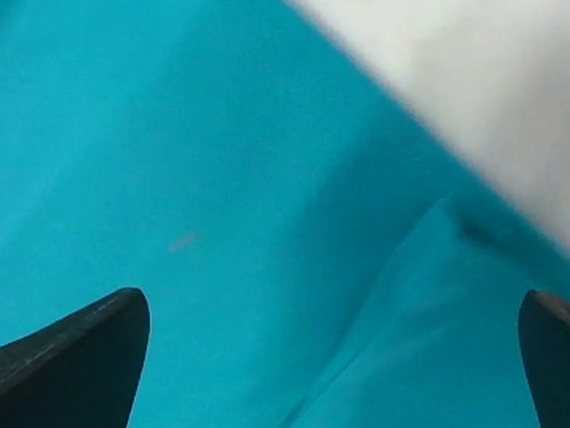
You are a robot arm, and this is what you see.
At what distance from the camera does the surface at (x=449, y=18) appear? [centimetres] 20.9 centimetres
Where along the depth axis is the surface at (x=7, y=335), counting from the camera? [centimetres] 26.5 centimetres
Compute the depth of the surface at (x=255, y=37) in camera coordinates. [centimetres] 22.9 centimetres
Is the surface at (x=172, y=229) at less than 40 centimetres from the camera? yes
